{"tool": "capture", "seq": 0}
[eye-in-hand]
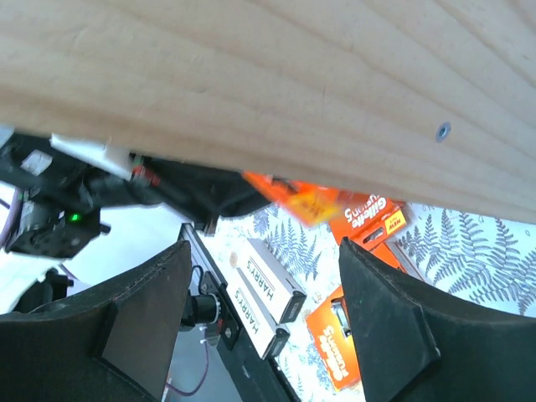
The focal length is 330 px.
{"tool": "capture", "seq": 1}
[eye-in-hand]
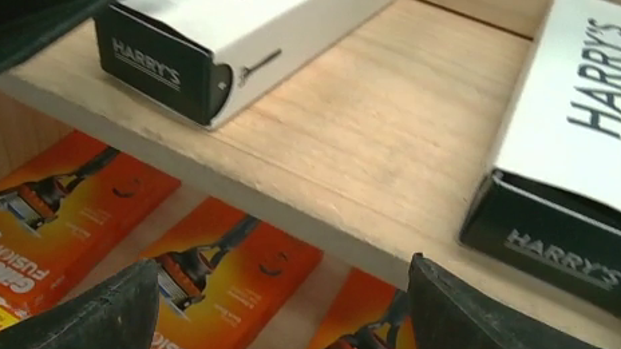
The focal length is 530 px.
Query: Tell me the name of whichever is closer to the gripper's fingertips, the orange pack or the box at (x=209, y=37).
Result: the box
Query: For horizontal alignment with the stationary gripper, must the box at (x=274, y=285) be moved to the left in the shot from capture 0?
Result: yes
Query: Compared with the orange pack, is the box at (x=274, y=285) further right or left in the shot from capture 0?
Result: left
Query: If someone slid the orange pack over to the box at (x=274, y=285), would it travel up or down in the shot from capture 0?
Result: down
